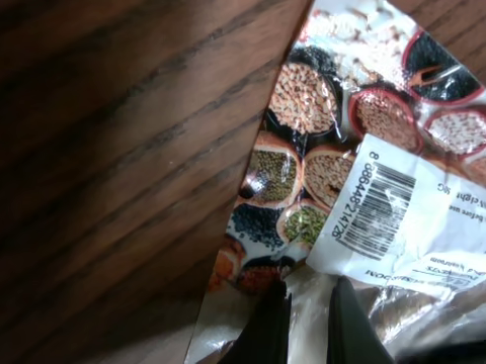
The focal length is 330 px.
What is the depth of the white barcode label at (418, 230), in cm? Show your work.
True span ≈ 3.7 cm
Endpoints: (393, 284), (445, 174)
Apparent span = √((445 − 393)² + (284 − 174)²) = 122 px
Distance from the camera = focal length × true span / apparent span = 330 × 3.7 / 122 = 10.0 cm
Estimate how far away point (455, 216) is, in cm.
10.0
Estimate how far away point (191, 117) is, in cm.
6.2
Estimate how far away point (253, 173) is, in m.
0.076
